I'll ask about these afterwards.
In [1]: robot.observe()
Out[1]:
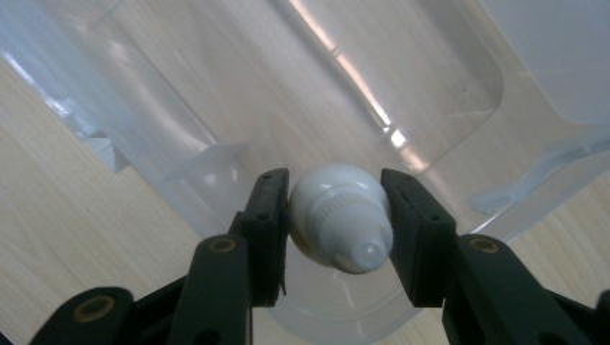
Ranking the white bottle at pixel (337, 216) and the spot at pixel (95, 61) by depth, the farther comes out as the spot at pixel (95, 61).
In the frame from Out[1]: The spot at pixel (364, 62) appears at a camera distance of 208 millimetres.
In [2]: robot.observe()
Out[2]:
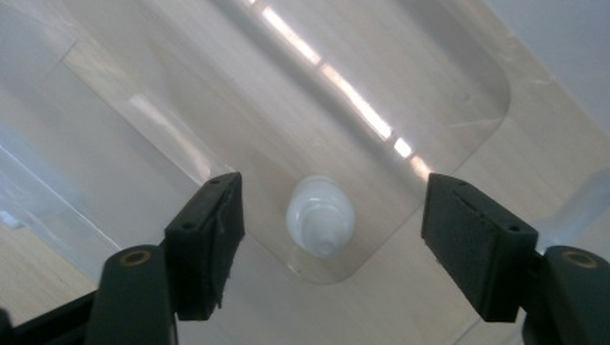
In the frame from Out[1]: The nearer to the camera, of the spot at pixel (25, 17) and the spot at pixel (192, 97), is the spot at pixel (25, 17).
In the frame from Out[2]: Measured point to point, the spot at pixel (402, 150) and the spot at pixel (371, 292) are 93 millimetres apart.
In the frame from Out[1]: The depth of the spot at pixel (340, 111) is 212 millimetres.
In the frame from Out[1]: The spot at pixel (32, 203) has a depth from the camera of 218 millimetres.
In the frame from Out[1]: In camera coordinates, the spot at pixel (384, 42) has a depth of 206 millimetres.
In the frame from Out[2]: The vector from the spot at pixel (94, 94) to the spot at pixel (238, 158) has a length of 92 millimetres.
